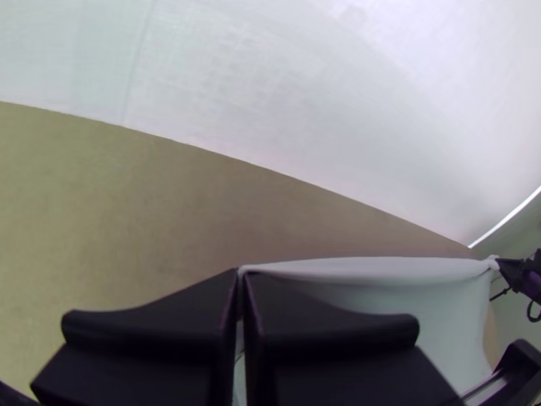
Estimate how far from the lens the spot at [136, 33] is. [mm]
Maybe 164 millimeters.

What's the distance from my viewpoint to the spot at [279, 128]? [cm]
Roughly 28.5 centimeters.

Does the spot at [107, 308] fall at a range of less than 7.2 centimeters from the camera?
No.

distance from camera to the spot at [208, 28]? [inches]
Looks like 7.1 inches.

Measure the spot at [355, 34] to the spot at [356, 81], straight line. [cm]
Best guess: 5.5 centimeters.

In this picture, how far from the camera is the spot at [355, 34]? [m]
It's roughly 0.202 meters from the lens.

